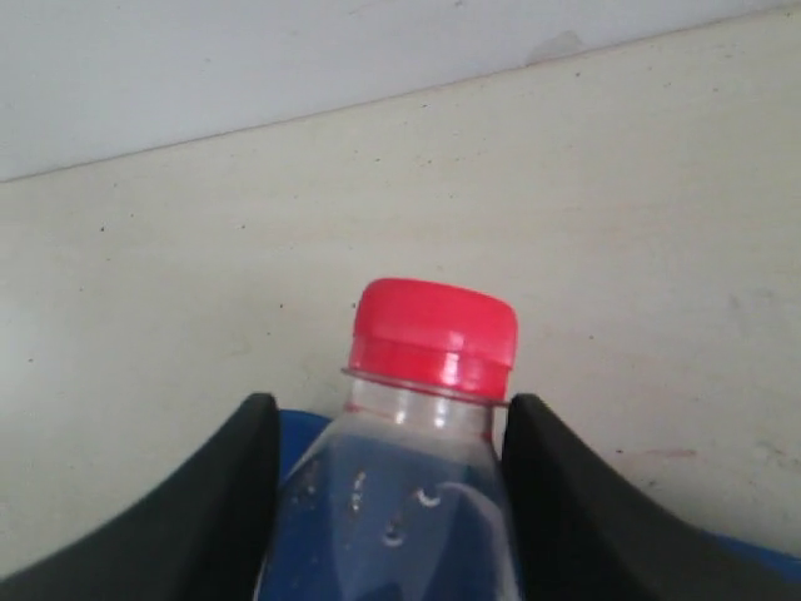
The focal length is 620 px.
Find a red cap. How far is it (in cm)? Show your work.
Pixel: (432, 328)
Edge pixels: (425, 388), (445, 285)
Apparent size = sqrt((445 - 425)^2 + (388 - 285)^2) = 105 px
True size ≈ 1.6 cm
Distance = focal length * true size / apparent size = 620 * 1.6 / 105 = 9.4 cm
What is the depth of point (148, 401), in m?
0.28
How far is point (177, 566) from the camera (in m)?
0.07
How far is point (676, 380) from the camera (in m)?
0.14
